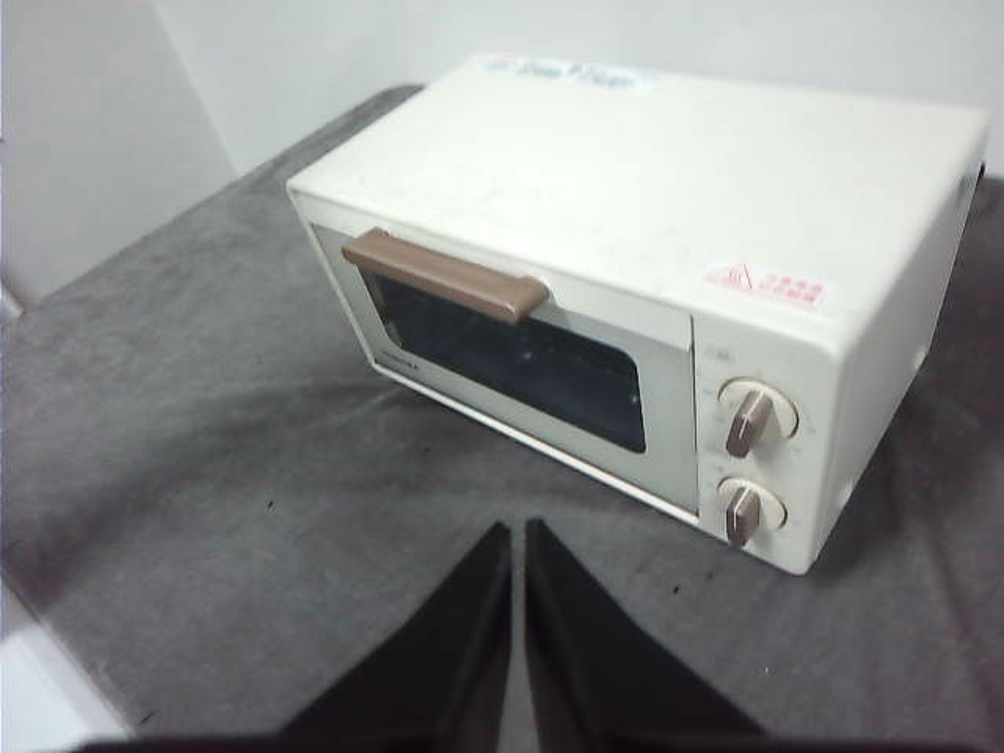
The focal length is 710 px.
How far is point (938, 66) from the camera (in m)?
0.635
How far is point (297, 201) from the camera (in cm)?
48.0
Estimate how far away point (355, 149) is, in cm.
48.1
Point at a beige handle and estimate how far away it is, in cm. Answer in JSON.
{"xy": [504, 297], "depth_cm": 35.9}
